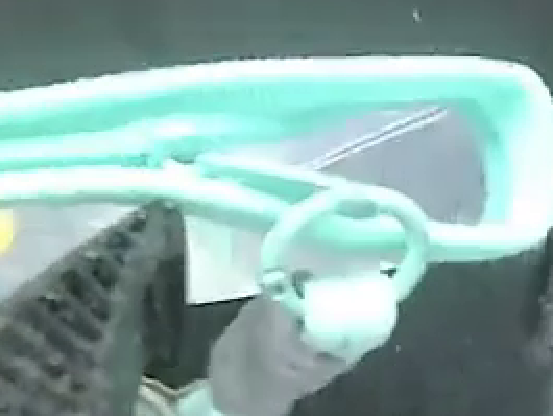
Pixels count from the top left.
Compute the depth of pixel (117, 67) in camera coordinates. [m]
Around 0.362 metres.
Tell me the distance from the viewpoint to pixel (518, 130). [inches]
It's about 6.0 inches away.
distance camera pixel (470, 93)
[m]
Pixel (470, 93) sits about 0.153 metres away.
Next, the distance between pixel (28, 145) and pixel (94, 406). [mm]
approx 68 millimetres
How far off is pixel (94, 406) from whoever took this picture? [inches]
Somewhere near 3.7 inches.
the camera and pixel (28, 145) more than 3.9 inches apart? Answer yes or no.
yes
